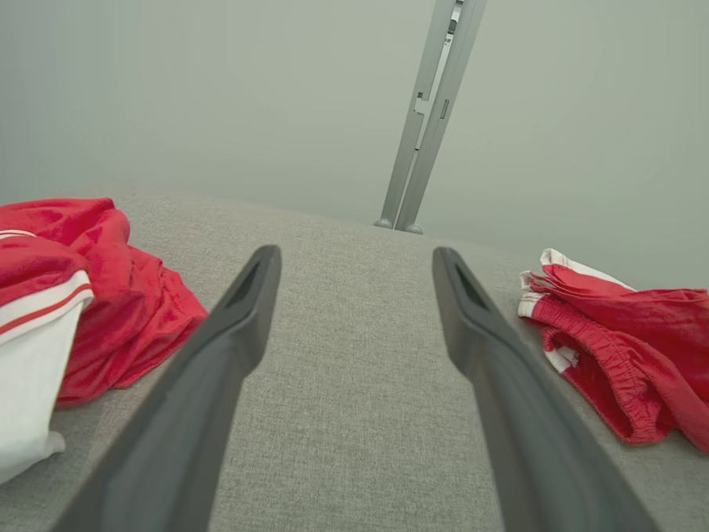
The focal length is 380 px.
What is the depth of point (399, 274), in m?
0.38
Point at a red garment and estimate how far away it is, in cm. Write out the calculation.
Position in the image: (631, 341)
Opposite edges: (636, 443), (677, 290)
Apparent size = sqrt((677 - 636)^2 + (443 - 290)^2) = 158 px
True size: about 10.8 cm
Distance from the camera = focal length * true size / apparent size = 380 * 10.8 / 158 = 26.0 cm
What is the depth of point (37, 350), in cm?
17.6
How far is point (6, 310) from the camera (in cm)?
18.0
